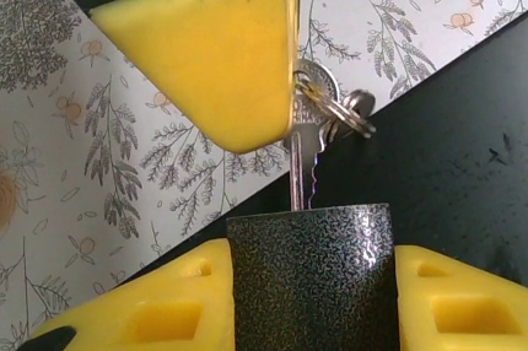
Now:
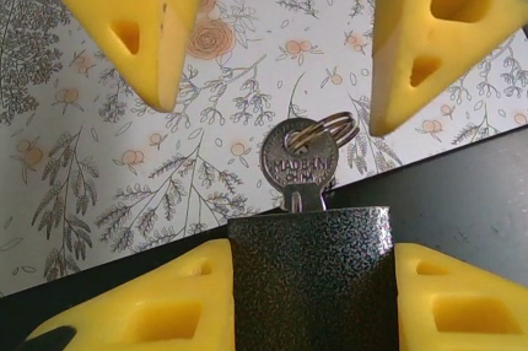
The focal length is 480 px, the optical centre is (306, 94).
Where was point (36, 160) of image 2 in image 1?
[76, 114]
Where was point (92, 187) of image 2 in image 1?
[131, 132]
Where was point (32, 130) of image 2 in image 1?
[67, 87]
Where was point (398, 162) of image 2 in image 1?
[428, 63]
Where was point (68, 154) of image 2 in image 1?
[103, 104]
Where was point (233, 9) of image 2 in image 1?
out of view
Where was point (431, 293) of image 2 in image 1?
on the gripper
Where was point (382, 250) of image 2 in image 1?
moved
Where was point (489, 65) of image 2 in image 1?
out of view
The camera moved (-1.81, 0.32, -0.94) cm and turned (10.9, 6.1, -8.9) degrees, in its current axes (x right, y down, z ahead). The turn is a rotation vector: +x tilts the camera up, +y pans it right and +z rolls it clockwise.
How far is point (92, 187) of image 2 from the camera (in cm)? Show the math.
Match in image 1: (131, 132)
Lens distortion: small
Corrected for the turn = (131, 132) rotated by (-10.9, -6.1, 8.9) degrees = (53, 196)
Shift in x = 53 − 92 = -39 px
Pixels from centre = 53 − 306 = -253 px
Depth = (focal length × move right − pixels from centre × move ahead) / shift = (480 × (-1.81) − (-253) × (-0.94)) / (-39) = (-868.8 − 237.82) / (-39) = -1106.62 / (-39) = 28.4 cm
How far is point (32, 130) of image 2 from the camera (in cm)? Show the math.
Match in image 1: (67, 87)
Lens distortion: small
Corrected for the turn = (67, 87) rotated by (-10.9, -6.1, 8.9) degrees = (-6, 137)
Shift in x = -6 − 32 = -38 px
Pixels from centre = -6 − 306 = -312 px
Depth = (focal length × move right − pixels from centre × move ahead) / shift = (480 × (-1.81) − (-312) × (-0.94)) / (-38) = (-868.8 − 293.28) / (-38) = -1162.08 / (-38) = 30.6 cm
